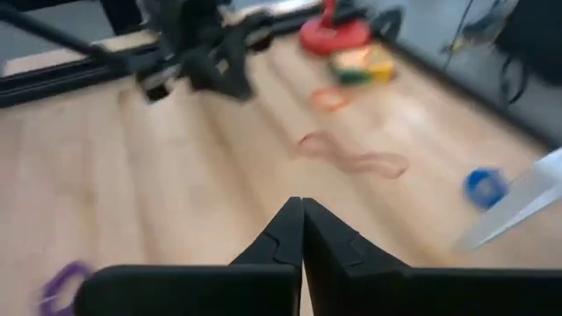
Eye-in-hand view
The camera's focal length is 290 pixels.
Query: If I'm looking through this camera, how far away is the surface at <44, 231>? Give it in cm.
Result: Roughly 33.1 centimeters.
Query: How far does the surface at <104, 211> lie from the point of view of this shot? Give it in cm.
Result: Looks like 34.7 centimeters.
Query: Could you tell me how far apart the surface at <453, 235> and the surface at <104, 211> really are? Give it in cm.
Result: Just about 41.1 centimeters.
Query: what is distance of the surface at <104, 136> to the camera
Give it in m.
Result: 0.435 meters.
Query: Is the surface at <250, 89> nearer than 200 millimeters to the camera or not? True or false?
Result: False
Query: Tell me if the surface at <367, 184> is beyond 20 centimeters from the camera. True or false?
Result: True
